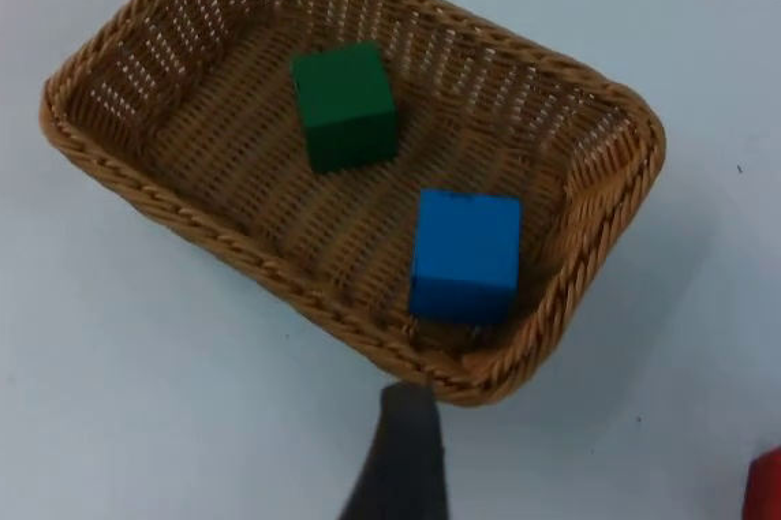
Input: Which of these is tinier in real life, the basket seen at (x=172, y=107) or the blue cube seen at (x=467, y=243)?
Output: the blue cube
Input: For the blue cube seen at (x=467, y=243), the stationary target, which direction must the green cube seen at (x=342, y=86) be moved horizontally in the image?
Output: right
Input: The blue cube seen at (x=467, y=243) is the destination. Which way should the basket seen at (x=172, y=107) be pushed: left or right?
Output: right
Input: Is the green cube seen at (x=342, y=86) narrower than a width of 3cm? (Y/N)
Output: N
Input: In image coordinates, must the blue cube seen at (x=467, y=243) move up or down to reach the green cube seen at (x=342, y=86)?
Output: up
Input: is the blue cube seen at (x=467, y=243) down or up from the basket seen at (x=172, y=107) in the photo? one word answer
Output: down
